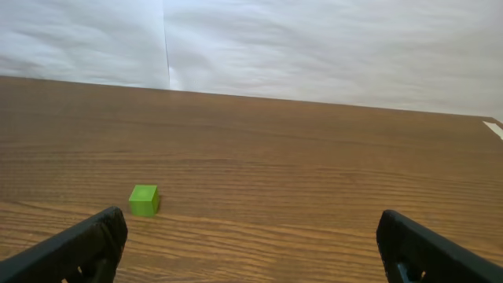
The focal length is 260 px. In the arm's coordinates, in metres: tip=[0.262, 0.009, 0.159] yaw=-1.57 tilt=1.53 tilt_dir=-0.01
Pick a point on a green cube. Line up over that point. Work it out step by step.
Green cube: at (144, 199)
Going straight down, the gripper lands: below the picture
Offset right in the picture ≈ -0.118 m
Offset up in the picture ≈ 0.154 m
Picture right, in the arm's axes = (cos(yaw), sin(yaw)) = (cos(-1.57), sin(-1.57)) = (0.001, -1.000)
Picture up, in the arm's axes = (-sin(yaw), cos(yaw)) = (1.000, 0.001)
Move = offset right × picture right + offset up × picture up = -0.118 × (0.001, -1.000) + 0.154 × (1.000, 0.001) = (0.154, 0.118) m
New position = tip + move = (0.262, 0.009) + (0.154, 0.118) = (0.416, 0.127) m
Length of the move = √(0.154² + 0.118²) = 0.194 m
Lined up to begin with (within 0.02 m)? 0.194 ≥ 0.02, so no
